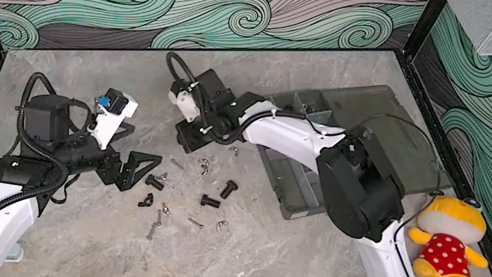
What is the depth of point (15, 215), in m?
0.52
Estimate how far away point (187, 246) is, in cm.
88.6
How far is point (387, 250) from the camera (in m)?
0.59
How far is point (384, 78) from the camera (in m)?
1.19
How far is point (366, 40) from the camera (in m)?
1.26
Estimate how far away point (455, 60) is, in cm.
108.2
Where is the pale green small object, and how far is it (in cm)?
(14, 255), 84.2 cm
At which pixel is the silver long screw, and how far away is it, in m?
(159, 212), 0.929 m
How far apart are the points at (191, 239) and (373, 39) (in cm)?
78.4
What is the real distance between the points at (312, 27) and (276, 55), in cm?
12.7
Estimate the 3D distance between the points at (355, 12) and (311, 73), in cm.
20.4
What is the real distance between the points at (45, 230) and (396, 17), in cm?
104.3
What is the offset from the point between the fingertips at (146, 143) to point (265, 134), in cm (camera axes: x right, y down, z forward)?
19.7, -2.8, -9.5
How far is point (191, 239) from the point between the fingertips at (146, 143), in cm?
25.2
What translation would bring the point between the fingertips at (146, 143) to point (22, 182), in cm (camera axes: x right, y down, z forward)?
-14.0, 2.0, -22.3
